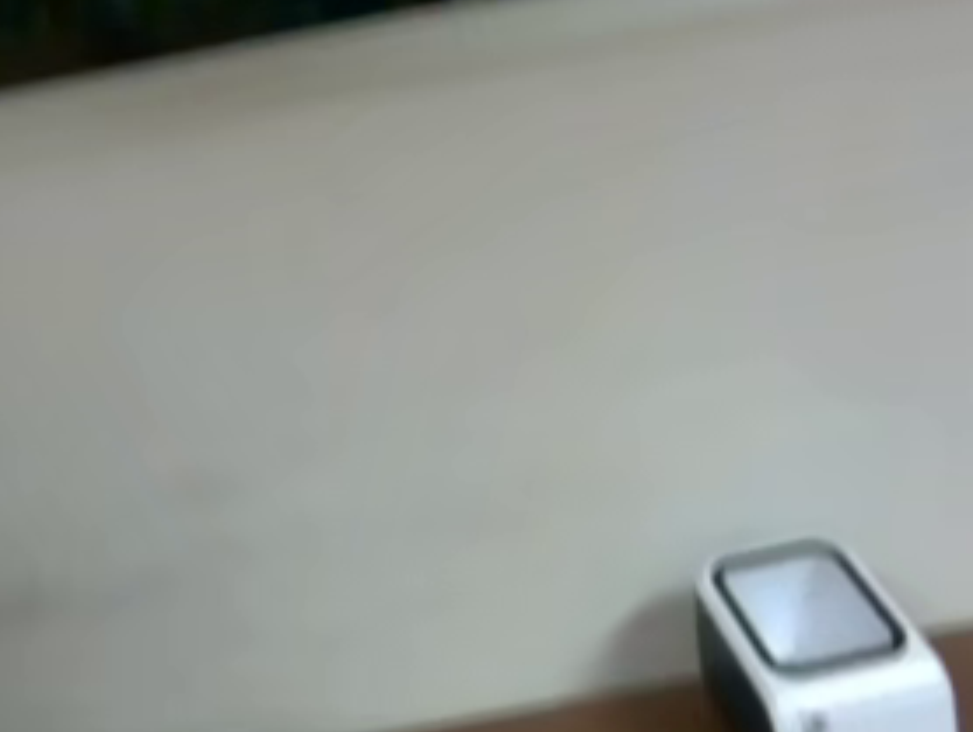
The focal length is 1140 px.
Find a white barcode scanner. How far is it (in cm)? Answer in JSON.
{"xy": [824, 670], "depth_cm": 54.2}
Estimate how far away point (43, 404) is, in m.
0.604
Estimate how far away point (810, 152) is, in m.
0.575
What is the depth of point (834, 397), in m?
0.624
